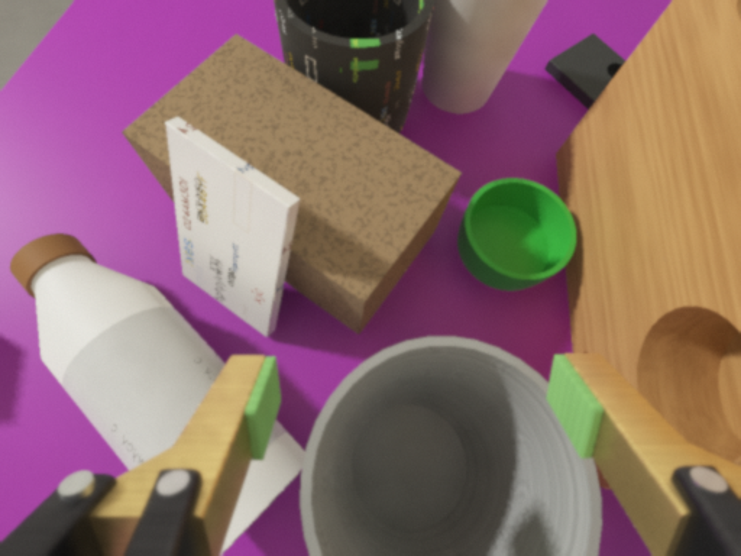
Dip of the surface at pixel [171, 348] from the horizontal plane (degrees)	41 deg
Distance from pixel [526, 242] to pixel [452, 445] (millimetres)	119 mm
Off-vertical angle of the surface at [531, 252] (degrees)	90 deg
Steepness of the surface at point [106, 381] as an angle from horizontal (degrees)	15 deg
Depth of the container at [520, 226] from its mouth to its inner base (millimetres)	22 mm
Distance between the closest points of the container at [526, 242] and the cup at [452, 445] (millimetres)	66 mm
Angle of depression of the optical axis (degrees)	70 deg
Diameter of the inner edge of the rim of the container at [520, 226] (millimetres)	53 mm
